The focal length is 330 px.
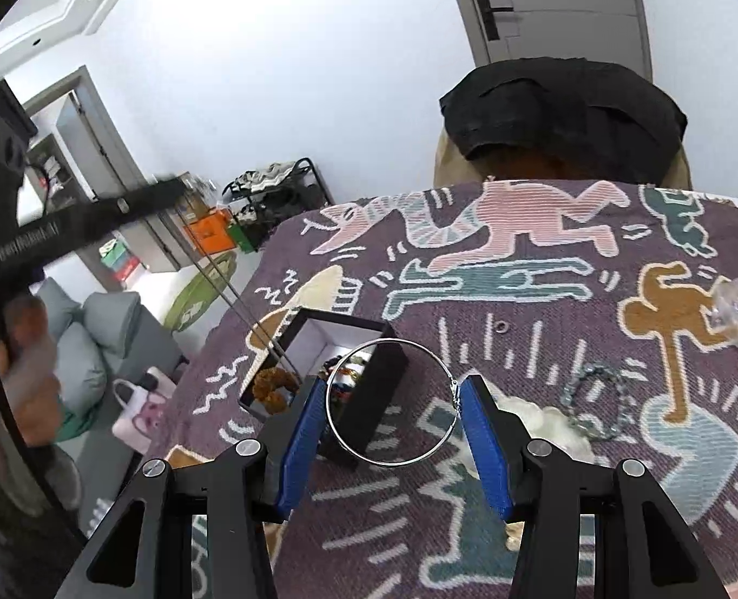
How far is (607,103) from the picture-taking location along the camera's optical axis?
1.279ft

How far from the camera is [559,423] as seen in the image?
0.209 meters

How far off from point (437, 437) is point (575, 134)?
1.814 feet

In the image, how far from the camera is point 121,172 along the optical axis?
1990 mm

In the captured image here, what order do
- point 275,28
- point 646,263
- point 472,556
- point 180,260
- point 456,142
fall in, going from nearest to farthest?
point 472,556 → point 646,263 → point 456,142 → point 275,28 → point 180,260

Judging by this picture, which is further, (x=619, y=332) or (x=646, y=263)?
(x=646, y=263)

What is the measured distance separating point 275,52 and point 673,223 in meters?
1.866

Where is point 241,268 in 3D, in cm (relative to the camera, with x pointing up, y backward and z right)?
(21.2, -217.3, -88.2)

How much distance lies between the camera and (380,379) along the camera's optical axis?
267mm

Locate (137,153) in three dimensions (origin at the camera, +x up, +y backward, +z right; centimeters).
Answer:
(119.8, -207.4, -194.4)

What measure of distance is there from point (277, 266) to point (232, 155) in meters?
1.868

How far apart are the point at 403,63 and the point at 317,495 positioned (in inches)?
66.00

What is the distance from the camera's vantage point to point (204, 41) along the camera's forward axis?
4.430ft

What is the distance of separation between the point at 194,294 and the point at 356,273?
217.1 cm

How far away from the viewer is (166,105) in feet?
5.650

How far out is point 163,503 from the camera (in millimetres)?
55

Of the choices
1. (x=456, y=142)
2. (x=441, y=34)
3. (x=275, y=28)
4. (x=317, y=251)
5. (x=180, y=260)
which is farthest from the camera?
(x=180, y=260)

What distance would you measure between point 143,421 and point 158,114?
2.042 meters

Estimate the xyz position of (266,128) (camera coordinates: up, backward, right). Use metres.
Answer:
(1.018, -1.750, -0.629)

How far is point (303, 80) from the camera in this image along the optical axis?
58.12 inches

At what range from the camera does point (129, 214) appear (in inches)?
5.39

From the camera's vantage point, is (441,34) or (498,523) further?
(441,34)
